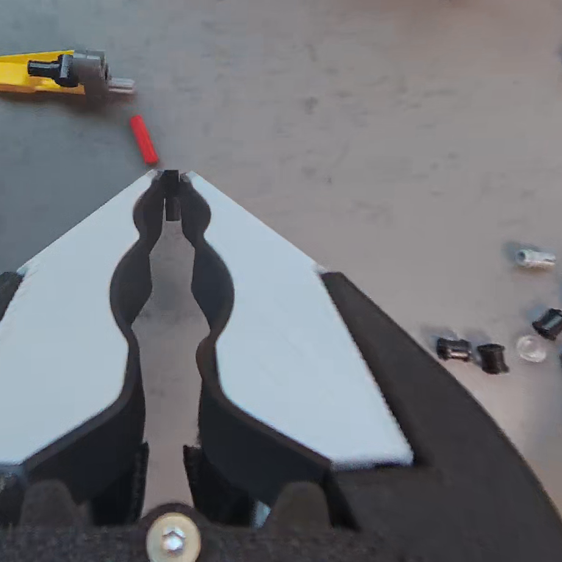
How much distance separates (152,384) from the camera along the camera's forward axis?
6.38 inches

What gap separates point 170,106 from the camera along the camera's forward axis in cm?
15.3

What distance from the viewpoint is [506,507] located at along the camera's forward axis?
6.9 cm

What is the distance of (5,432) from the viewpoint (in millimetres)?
63

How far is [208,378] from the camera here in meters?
0.076

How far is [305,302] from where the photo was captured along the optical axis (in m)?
0.092

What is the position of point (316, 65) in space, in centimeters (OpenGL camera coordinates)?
(1.0, 7.2, -16.1)

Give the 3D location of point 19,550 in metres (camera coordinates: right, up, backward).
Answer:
(-0.027, -0.028, -0.050)

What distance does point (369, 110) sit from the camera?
16.6 cm

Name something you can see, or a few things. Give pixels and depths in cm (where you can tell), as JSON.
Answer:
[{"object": "red pin", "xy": [143, 140], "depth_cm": 14.8}, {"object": "small black pin", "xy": [169, 200]}]

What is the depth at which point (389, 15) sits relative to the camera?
0.538 feet
